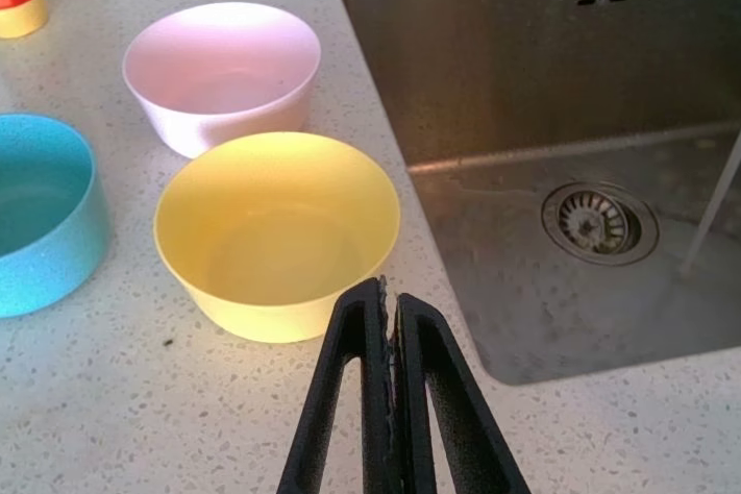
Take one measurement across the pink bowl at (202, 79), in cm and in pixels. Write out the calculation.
Actual size: about 11.8 cm
Opposite edges: (136, 97), (320, 48)
Size in the image = sqrt((320 - 136)^2 + (97 - 48)^2) = 190 px
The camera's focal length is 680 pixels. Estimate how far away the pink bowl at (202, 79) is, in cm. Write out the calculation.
Depth = focal length * actual size / size in the image = 680 * 11.8 / 190 = 42.2 cm
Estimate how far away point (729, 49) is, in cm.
68.9
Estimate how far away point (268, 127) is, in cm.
39.9
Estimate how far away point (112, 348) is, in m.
0.345
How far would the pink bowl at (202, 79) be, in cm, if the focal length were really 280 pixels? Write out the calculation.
Depth = focal length * actual size / size in the image = 280 * 11.8 / 190 = 17.4 cm
